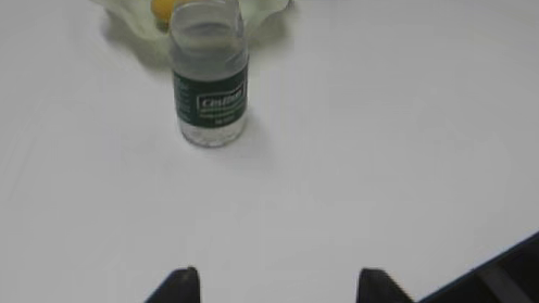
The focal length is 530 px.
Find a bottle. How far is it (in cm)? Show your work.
Position in the image: (205, 28)
Endpoints: (171, 43), (243, 35)
Size in the image = √((243 - 171)² + (43 - 35)²) = 72 px
Actual size ≈ 5.3 cm
Depth = focal length × actual size / size in the image = 530 × 5.3 / 72 = 39.0 cm
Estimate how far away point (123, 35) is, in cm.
55.8
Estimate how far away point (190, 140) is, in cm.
46.5
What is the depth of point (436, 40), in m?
0.576
